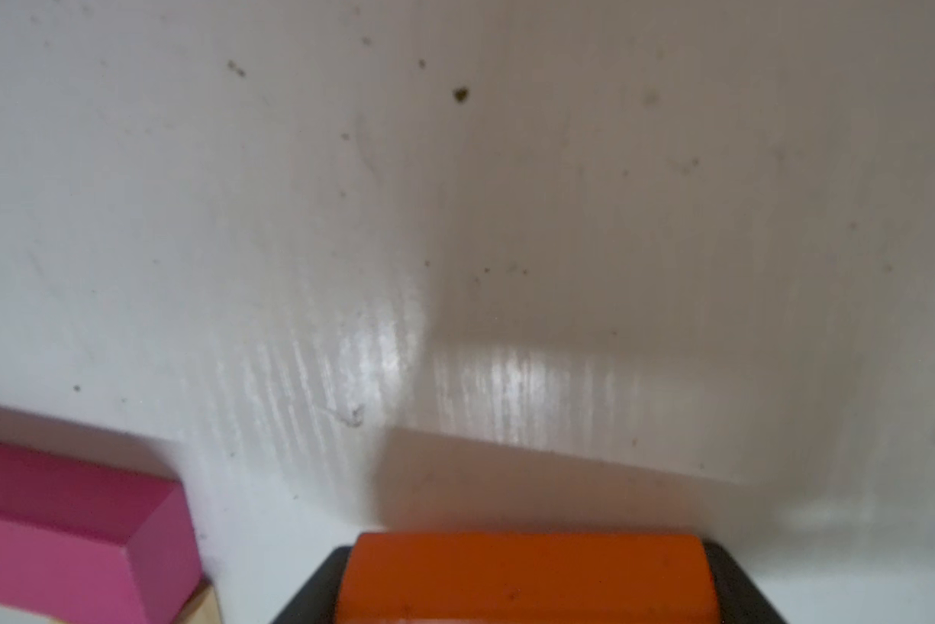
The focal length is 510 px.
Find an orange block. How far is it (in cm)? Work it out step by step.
Position in the image: (475, 622)
Opposite edges: (336, 623), (719, 623)
Size in the image = 719 - 336 = 383 px
Physical size ~ 6.0 cm
Depth = focal length * physical size / size in the image = 510 * 6.0 / 383 = 8.0 cm
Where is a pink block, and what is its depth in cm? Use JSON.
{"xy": [63, 538], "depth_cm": 9.4}
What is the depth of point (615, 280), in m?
0.079
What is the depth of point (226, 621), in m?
0.122
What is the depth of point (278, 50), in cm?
6.9
